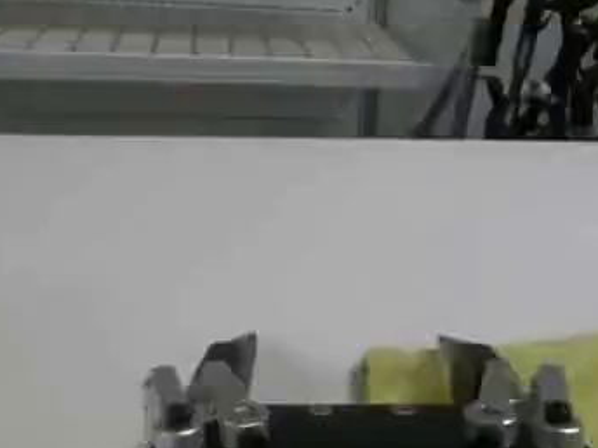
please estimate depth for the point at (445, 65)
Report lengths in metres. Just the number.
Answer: 0.824
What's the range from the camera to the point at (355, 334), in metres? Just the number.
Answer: 0.246
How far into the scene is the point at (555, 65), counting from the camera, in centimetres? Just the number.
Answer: 94.4
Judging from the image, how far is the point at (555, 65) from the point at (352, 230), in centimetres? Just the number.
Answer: 79.0
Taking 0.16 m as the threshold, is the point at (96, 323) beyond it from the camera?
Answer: yes
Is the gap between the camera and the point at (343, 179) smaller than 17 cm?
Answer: no
